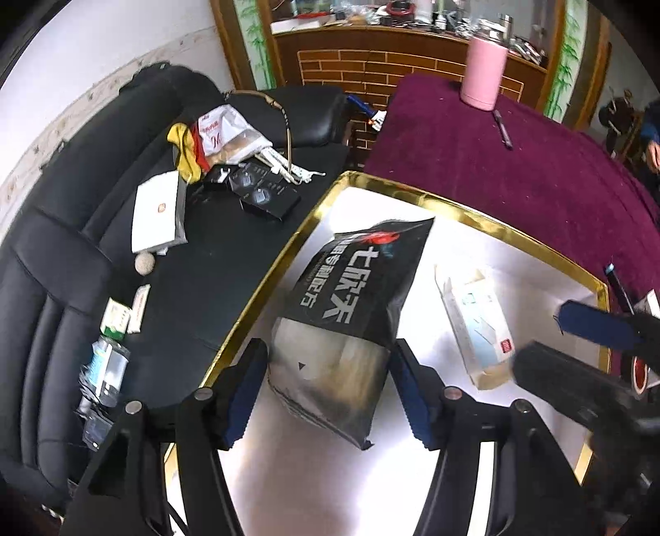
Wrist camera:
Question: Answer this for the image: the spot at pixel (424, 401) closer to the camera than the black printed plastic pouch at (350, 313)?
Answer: Yep.

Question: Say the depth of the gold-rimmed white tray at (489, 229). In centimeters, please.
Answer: 15.7 cm.

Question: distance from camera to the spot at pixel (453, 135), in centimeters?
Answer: 27.9 cm.

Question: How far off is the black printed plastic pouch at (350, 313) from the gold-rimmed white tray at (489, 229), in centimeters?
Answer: 13.1 cm.

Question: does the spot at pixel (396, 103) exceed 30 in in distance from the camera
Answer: Nope.

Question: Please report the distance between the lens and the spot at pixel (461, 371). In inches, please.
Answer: 5.3 in.

